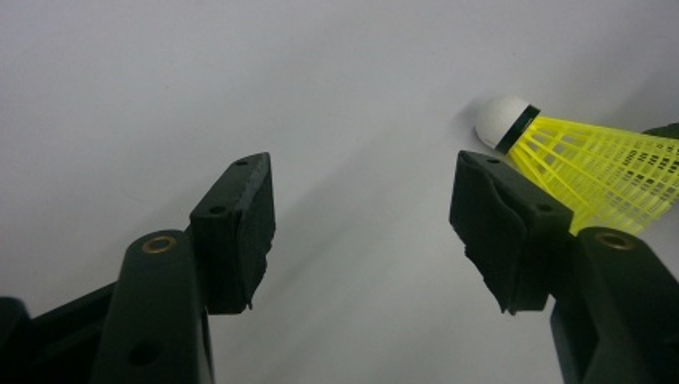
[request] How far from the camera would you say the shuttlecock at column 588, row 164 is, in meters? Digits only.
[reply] 0.156
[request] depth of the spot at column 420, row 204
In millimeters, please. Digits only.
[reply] 175
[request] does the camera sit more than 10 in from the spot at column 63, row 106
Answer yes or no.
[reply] No
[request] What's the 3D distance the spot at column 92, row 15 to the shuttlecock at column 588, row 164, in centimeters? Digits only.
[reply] 24.6
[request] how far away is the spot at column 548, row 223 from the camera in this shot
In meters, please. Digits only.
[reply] 0.072
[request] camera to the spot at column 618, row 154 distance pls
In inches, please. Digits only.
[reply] 5.9
